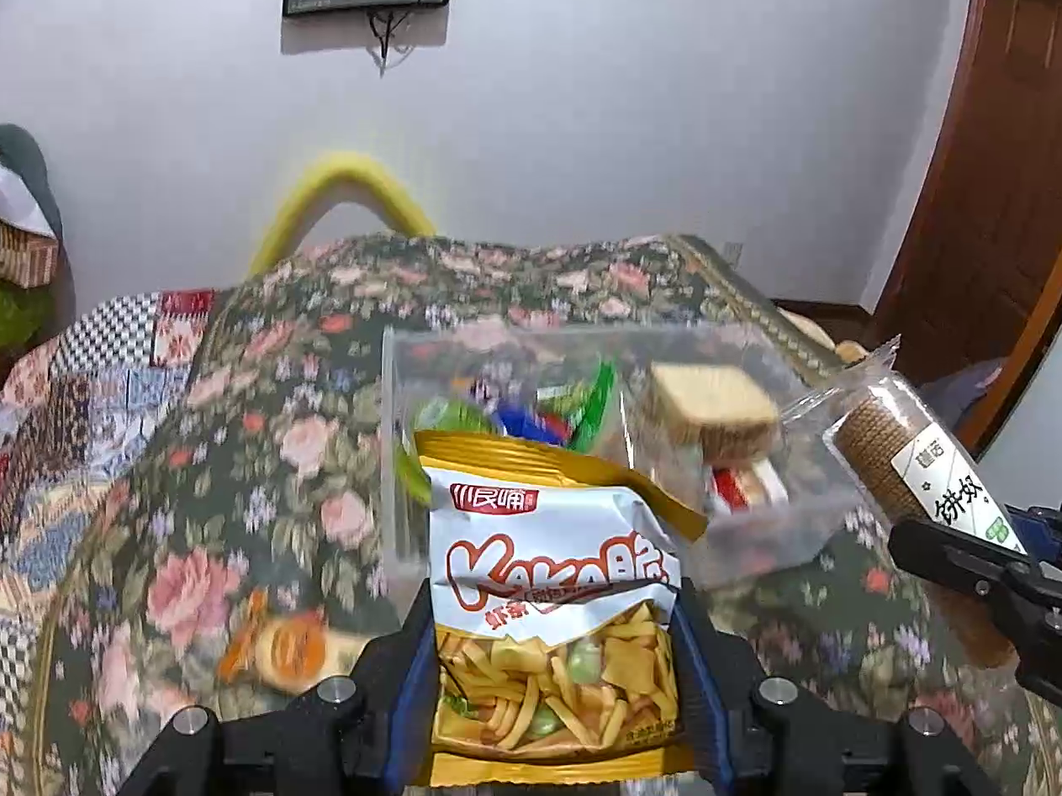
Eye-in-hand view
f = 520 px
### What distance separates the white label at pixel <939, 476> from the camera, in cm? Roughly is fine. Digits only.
13

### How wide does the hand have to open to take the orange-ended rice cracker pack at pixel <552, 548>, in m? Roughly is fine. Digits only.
0.05

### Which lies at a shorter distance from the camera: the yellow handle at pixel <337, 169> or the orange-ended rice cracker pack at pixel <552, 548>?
orange-ended rice cracker pack

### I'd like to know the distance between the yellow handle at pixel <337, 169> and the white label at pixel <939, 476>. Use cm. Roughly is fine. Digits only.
139

